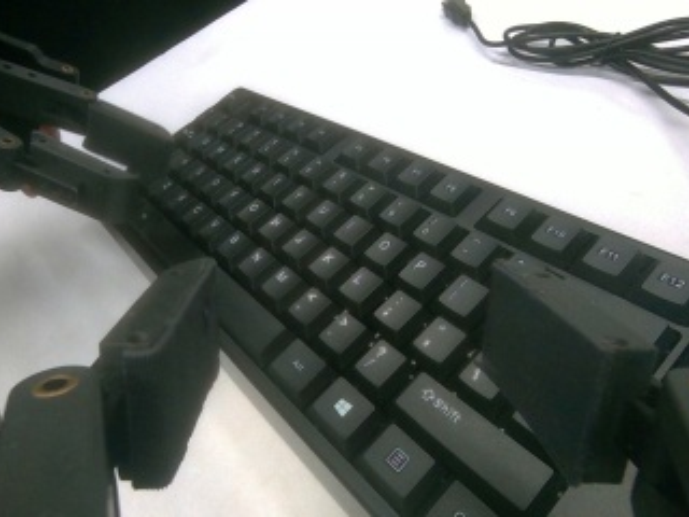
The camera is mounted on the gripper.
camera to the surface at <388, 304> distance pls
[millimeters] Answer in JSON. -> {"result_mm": 173}
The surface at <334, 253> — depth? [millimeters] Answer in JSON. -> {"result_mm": 197}
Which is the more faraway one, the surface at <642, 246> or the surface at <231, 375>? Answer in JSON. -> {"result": "surface at <231, 375>"}
